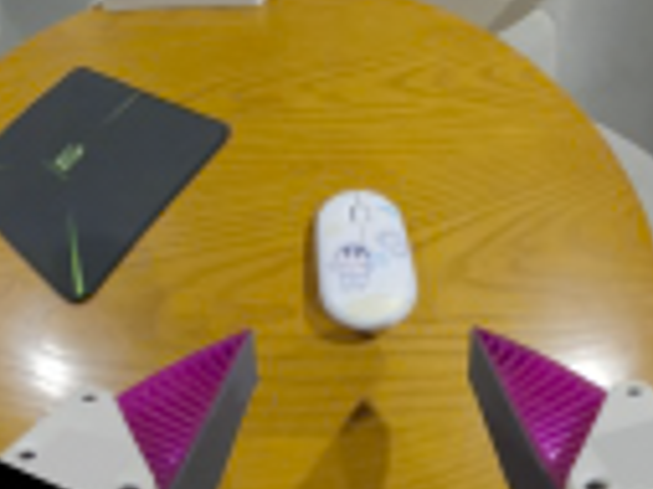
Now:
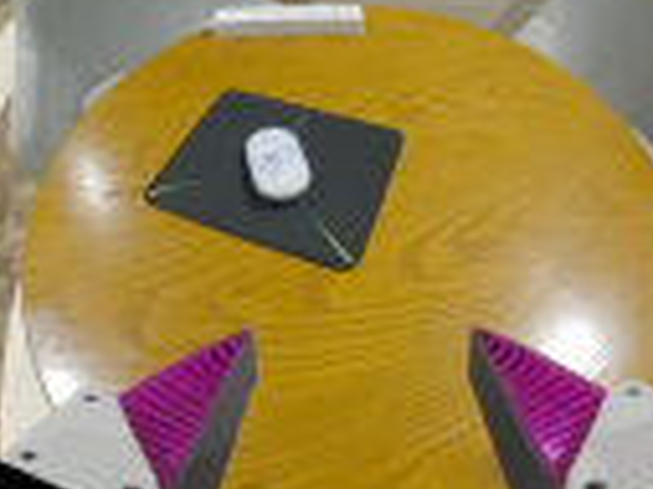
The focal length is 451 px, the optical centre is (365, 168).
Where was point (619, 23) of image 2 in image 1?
[642, 24]
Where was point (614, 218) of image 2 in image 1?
[537, 297]
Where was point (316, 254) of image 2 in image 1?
[54, 274]
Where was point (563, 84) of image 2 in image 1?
[519, 80]
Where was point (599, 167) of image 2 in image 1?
[537, 205]
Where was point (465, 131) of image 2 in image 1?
[327, 132]
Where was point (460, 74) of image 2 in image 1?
[362, 56]
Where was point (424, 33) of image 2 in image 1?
[340, 6]
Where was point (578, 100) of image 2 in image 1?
[536, 102]
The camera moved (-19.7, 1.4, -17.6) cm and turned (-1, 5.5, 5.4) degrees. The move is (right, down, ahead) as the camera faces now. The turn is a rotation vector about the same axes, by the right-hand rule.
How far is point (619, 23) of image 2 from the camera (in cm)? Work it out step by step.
Same point in image 1: (642, 24)
Lens distortion: too large to triangulate
Depth ≈ 103.5 cm
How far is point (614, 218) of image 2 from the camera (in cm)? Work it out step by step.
Same point in image 1: (537, 297)
Lens distortion: too large to triangulate
Depth ≈ 47.5 cm
